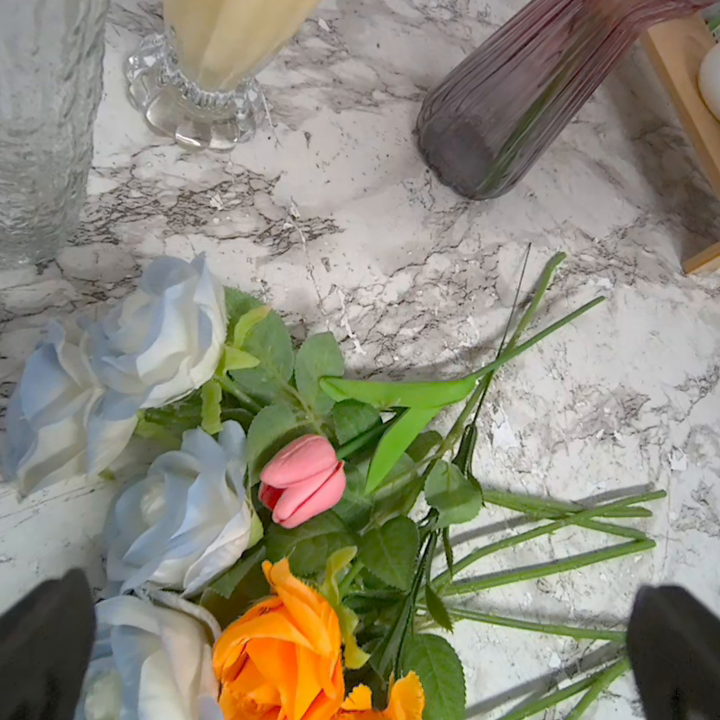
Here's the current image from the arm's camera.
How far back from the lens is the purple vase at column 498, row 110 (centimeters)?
I'd estimate 40.7 cm.

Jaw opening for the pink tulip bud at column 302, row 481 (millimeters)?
Around 38 mm across.

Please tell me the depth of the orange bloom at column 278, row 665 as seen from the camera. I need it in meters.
It's roughly 0.218 m from the lens.

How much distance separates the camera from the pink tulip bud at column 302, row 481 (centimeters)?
Depth: 26.2 cm.

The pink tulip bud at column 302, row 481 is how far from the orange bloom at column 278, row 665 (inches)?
It comes to 2.6 in.

